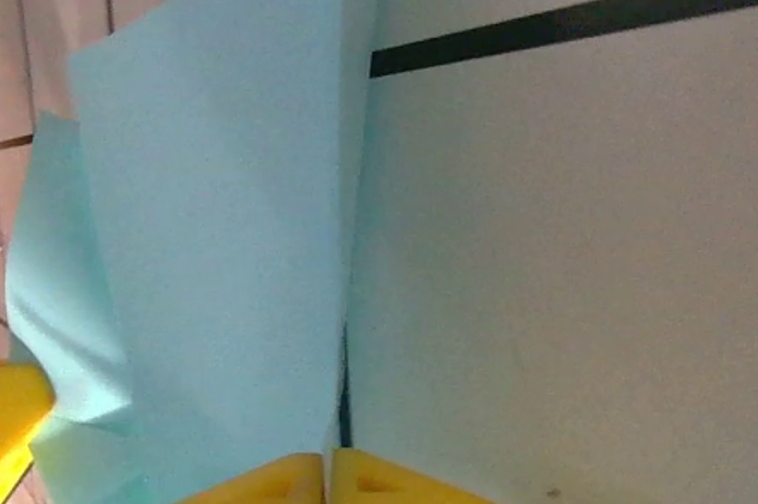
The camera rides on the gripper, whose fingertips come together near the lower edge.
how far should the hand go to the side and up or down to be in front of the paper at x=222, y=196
Left: 2 cm and up: 2 cm
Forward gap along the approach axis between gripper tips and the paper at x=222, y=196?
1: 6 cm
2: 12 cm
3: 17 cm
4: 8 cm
1
